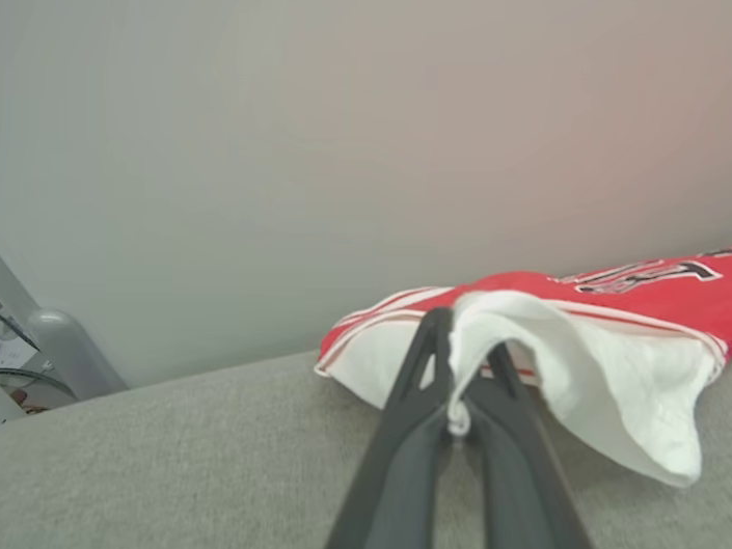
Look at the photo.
Question: Which is closer: the surface at (534, 15), the surface at (653, 137)? Tell me briefly.
Answer: It's the surface at (534, 15).

Question: Tell me how far into the scene the pale grey wall @ (399, 87) sits, measured from the camera. Tell me briefly.
Answer: Looks like 33.3 centimeters.

Question: Judging from the image, how far is the surface at (302, 545) from the pale grey wall @ (399, 87)? Tell me briefly.
Answer: About 27.6 centimeters, straight-line.

Question: Which object has the greater depth, the surface at (98, 44) or the surface at (302, 545)? Tell me briefly.
Answer: The surface at (98, 44), by depth.

